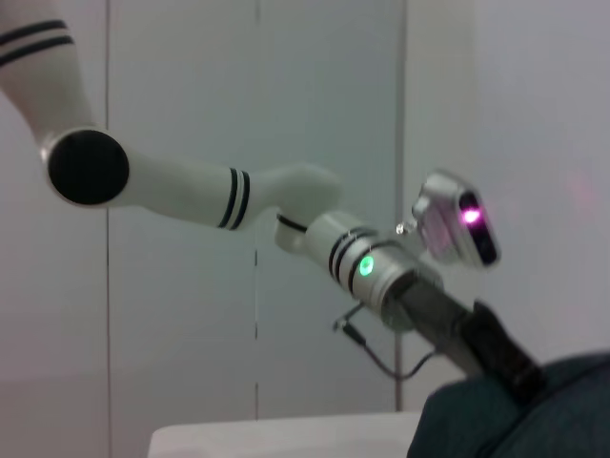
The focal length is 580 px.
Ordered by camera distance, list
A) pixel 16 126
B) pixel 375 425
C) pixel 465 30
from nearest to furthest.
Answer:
pixel 375 425, pixel 465 30, pixel 16 126

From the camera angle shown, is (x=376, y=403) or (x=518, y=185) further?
(x=376, y=403)

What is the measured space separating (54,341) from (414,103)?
1.030 meters

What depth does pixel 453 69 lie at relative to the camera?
1099 millimetres

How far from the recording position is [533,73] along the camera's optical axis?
837mm

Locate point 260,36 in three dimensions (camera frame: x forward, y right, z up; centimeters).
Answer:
(140.7, -12.3, 47.0)

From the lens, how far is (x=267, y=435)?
693 millimetres

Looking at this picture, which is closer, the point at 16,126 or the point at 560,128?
the point at 560,128

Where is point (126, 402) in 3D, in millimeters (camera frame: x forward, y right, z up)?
(1447, -460, -426)

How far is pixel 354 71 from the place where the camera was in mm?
1418

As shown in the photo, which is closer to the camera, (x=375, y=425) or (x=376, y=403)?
(x=375, y=425)

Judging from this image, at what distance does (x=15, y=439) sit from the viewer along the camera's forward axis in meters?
1.427

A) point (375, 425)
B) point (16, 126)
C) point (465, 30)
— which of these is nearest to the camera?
point (375, 425)

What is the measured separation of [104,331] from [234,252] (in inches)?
14.69

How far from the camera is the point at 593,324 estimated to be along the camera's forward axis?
2.354ft

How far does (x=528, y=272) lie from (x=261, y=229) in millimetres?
734

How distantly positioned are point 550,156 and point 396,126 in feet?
2.174

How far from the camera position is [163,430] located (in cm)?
70.0

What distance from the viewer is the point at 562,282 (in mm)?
777

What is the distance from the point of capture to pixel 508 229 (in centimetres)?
91.1

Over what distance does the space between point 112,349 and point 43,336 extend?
168mm

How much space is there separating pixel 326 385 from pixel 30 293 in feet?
2.495

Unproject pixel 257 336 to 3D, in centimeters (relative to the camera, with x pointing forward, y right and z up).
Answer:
(145.1, -13.5, -26.6)
